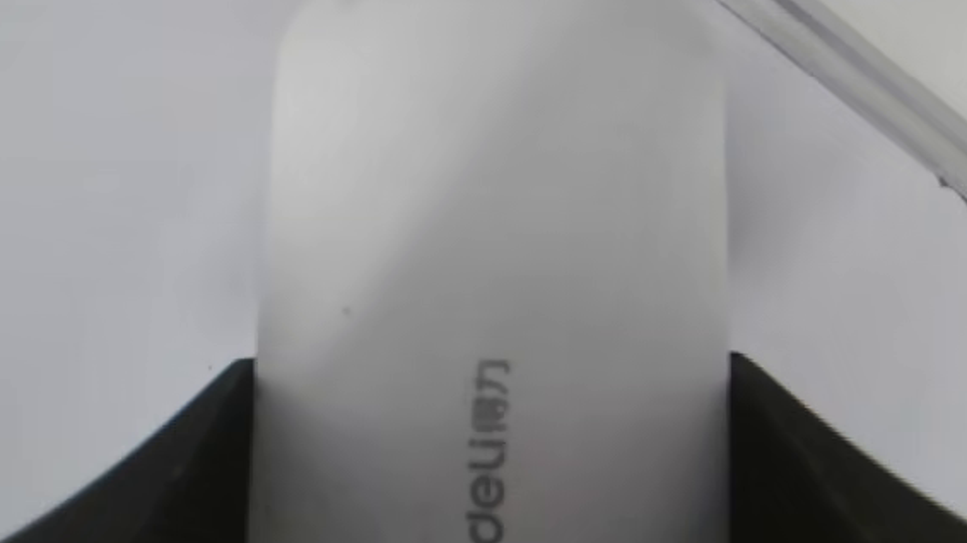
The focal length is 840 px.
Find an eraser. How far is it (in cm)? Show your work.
Location: (491, 200)
Edges: (258, 322), (726, 322)
Size in the image = 726 − 258 = 468 px
Actual size ≈ 5.8 cm
Depth = focal length × actual size / size in the image = 840 × 5.8 / 468 = 10.4 cm
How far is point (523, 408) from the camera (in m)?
0.102
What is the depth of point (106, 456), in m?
0.223
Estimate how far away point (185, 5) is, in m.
0.235
